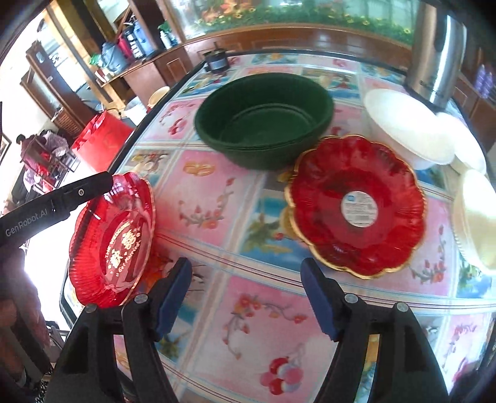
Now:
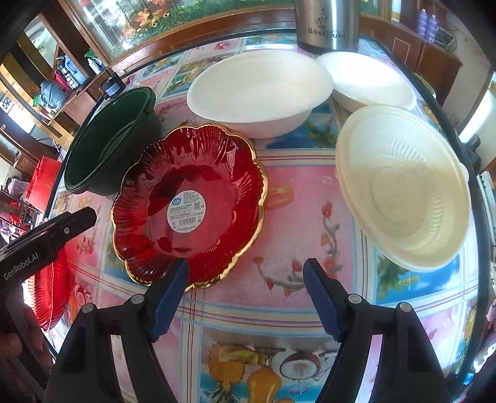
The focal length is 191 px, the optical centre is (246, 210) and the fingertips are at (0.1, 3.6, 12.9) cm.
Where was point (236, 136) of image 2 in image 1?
[403, 162]
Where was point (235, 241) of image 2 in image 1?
[405, 243]
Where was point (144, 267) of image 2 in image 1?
[330, 252]
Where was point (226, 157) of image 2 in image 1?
[402, 176]
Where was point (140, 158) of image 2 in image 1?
[317, 147]
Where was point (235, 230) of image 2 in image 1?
[405, 235]
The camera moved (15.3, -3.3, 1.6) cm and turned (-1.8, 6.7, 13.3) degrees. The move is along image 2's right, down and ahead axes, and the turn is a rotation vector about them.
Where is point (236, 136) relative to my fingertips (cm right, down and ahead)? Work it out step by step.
Same point in image 1: (403, 162)
Lens distortion: too large to triangulate
Depth ≈ 15.8 cm
Right of the camera ≈ -0.8 cm
Down from the camera ≈ -6.4 cm
From the fingertips = (right, down, depth) - fingertips = (-0.8, -6.4, 15.8) - (0.1, 3.6, 12.9) = (-0.9, -10.0, 2.9) cm
Between the fingers? no
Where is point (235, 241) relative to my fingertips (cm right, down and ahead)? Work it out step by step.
Same point in image 1: (405, 243)
Lens distortion: too large to triangulate
Depth ≈ 14.0 cm
Right of the camera = (x - centre x) * depth / focal length = (235 - 246) * 14.0 / 191 = -0.8 cm
Down from the camera = (y - centre y) * depth / focal length = (241 - 210) * 14.0 / 191 = 2.3 cm
From the fingertips = (right, down, depth) - fingertips = (-0.8, 2.3, 14.0) - (0.1, 3.6, 12.9) = (-0.9, -1.3, 1.1) cm
Between the fingers? maybe
